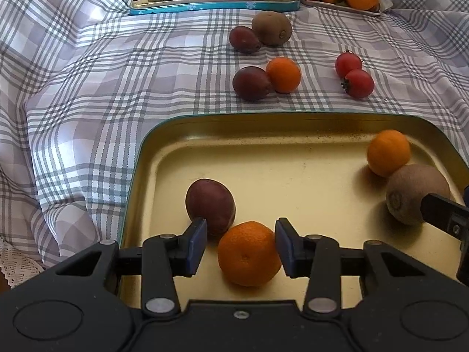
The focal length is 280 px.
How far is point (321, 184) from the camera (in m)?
0.241
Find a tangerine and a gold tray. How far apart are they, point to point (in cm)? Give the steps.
Tangerine: at (283, 75), depth ≈ 27.7 cm
Gold tray: at (295, 148), depth ≈ 26.2 cm
Offset in the image plane ≈ 7.8 cm
Depth offset = 27.7 - 26.2 = 1.5 cm
Straight-line distance = √(offset in the image plane² + depth offset²) = √(7.8² + 1.5²) = 7.9 cm
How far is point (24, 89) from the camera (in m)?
0.309
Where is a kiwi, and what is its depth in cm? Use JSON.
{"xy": [415, 192], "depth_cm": 17.7}
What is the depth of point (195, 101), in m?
0.279
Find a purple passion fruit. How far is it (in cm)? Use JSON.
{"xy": [209, 202], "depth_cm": 18.7}
